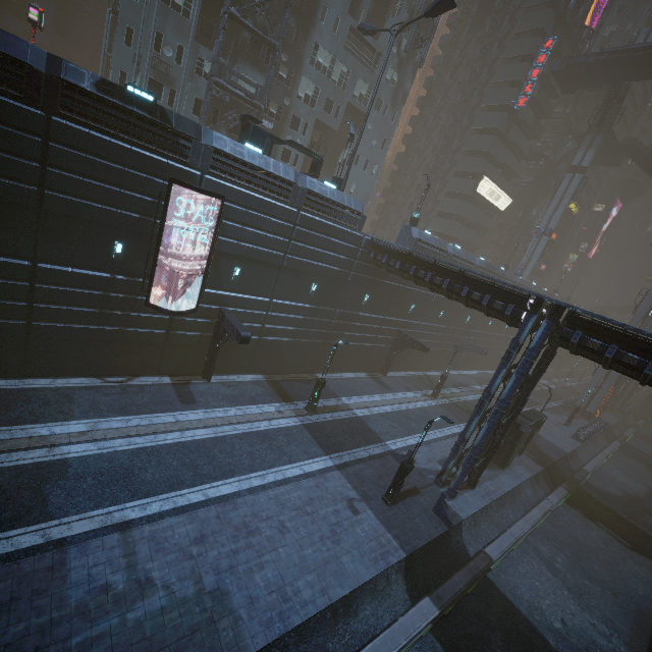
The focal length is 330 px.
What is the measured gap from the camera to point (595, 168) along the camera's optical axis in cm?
6325

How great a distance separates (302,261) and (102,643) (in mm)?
18962

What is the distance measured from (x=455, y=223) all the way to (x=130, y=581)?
5160 cm

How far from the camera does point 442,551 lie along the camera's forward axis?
15766mm

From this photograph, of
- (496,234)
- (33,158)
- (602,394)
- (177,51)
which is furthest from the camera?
(496,234)

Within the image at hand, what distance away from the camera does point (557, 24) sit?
42.8 m

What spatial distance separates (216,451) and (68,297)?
10121 millimetres

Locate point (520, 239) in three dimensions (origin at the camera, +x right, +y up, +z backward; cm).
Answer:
(3710, 1645, -6231)

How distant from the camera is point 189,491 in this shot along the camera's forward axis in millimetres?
13336

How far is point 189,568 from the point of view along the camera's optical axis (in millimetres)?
10719

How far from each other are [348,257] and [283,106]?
689 inches

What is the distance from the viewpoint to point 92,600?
9141 millimetres

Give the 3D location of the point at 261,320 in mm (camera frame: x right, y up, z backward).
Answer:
(-4403, 381, -22188)

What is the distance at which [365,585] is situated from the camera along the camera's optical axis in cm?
1239

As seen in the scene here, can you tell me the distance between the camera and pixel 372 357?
3162 cm

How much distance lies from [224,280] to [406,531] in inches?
648

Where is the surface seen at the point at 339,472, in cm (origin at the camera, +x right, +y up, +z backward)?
(74, -783, -1747)

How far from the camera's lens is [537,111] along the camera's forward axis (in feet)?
164

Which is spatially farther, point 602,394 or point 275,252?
point 602,394

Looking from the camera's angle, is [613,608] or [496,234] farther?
[496,234]

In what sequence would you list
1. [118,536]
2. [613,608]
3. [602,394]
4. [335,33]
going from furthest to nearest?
[602,394]
[335,33]
[613,608]
[118,536]

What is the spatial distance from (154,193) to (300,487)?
51.4 ft

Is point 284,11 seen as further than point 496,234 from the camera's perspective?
No
